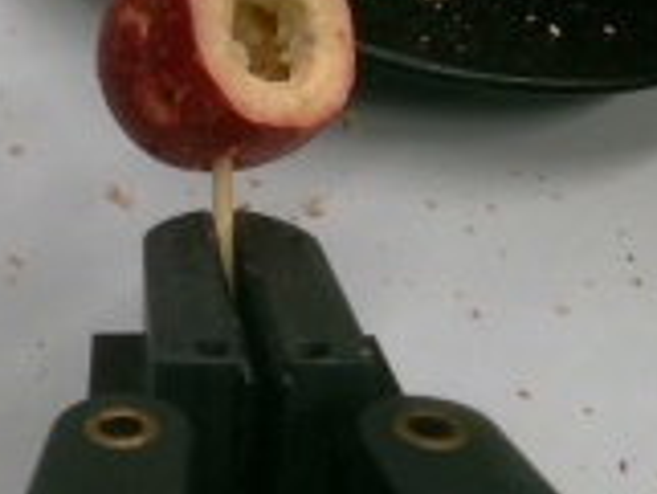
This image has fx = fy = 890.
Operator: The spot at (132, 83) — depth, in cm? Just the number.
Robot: 8.5
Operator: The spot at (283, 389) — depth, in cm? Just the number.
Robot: 7.6
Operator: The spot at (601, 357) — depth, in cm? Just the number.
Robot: 17.8
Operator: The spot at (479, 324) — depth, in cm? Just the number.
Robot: 17.3
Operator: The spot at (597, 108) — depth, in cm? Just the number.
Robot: 22.7
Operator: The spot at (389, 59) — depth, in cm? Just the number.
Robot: 17.6
